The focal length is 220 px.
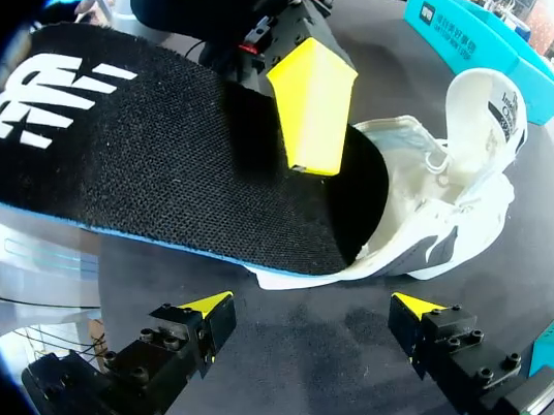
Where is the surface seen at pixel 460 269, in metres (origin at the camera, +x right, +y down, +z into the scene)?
(0.196, 0.067, 0.165)

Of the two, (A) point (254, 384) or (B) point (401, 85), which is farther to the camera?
(B) point (401, 85)

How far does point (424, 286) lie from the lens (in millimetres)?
170

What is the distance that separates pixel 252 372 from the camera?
174mm

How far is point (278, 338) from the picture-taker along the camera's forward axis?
0.597 feet

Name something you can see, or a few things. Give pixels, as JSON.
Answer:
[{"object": "insole", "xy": [173, 159]}]

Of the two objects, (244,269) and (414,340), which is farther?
(244,269)

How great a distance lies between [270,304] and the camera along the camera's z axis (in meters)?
0.194

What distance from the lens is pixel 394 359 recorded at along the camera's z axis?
0.501ft

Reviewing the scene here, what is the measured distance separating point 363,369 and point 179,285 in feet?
0.696

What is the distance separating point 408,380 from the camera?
0.458 ft

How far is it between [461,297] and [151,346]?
0.266 meters

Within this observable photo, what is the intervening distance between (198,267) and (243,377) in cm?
12.6

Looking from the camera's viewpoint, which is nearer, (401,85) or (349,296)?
(349,296)

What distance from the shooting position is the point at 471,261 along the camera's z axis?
164mm

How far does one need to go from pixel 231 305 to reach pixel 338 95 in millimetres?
109

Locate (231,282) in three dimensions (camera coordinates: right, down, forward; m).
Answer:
(-0.048, 0.074, 0.207)

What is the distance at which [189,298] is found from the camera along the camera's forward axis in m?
0.208
